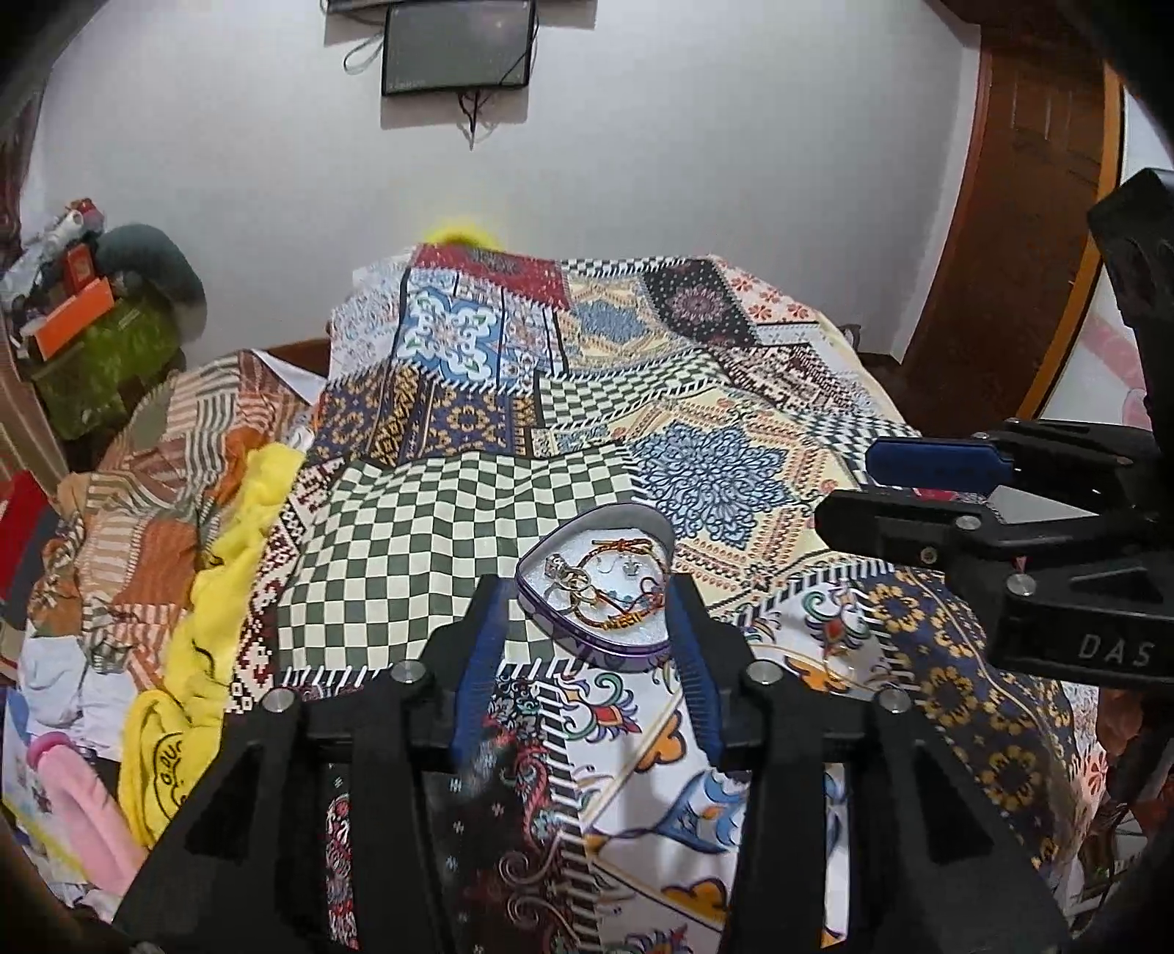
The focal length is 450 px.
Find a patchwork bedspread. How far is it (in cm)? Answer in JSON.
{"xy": [734, 470], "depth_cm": 34.5}
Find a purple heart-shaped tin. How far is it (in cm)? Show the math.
Location: (646, 525)
Edge pixels: (587, 662), (598, 507)
Apparent size = √((598 - 587)² + (662 - 507)²) = 155 px
Actual size ≈ 9.6 cm
Distance = focal length · actual size / apparent size = 450 · 9.6 / 155 = 27.9 cm
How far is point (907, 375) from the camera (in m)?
1.81
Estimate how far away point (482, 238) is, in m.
1.21
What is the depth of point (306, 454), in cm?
40.9
